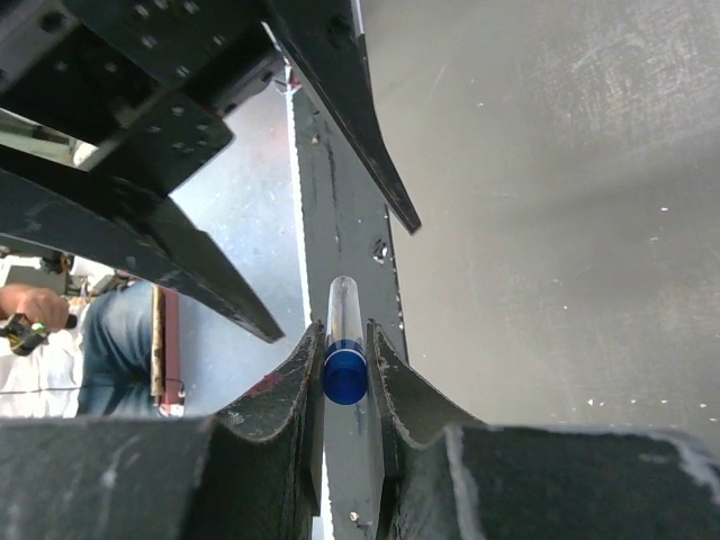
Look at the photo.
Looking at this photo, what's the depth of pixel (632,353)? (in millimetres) Roughly 232 mm from the viewpoint.
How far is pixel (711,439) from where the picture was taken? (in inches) Pixel (711,439) sits about 8.1 in away.
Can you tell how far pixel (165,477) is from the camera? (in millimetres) About 31 mm from the camera.
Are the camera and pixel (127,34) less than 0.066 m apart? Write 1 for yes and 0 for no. 0
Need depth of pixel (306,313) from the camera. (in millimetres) Roughly 449 mm.
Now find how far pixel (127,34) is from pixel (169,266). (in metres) Looks like 0.068 m.
